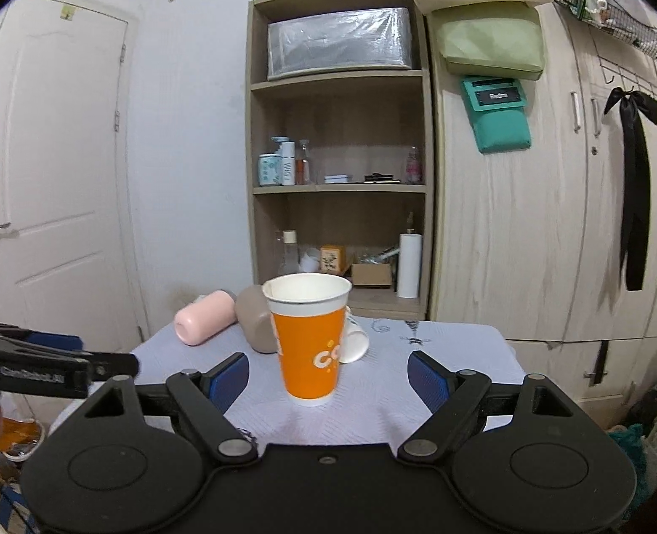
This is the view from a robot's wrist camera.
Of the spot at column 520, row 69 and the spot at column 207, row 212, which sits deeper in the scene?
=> spot at column 207, row 212
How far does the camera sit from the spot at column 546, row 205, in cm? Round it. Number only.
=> 59
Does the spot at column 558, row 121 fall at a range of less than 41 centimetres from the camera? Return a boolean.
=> False
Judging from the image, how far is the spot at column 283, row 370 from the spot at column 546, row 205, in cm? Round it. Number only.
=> 67
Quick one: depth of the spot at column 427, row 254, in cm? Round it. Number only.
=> 77
